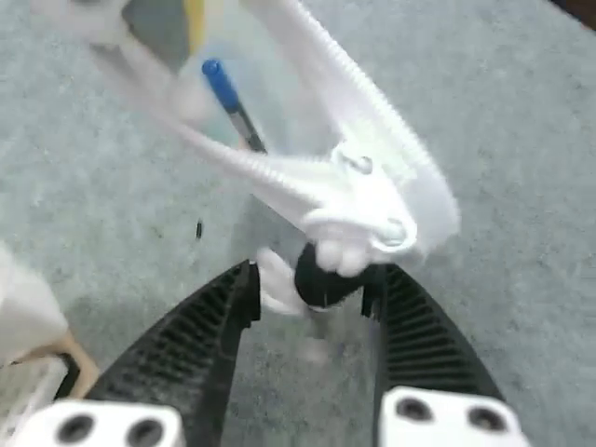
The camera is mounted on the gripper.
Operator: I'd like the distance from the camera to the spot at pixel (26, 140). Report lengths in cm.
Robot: 32.4 cm
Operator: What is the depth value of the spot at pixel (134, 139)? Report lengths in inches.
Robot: 12.9 in
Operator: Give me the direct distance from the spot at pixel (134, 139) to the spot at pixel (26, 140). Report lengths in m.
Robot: 0.081 m
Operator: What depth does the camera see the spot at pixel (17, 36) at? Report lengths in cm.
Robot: 37.0 cm
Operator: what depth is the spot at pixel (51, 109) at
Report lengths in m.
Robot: 0.338 m
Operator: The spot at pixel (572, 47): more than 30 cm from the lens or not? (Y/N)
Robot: Y
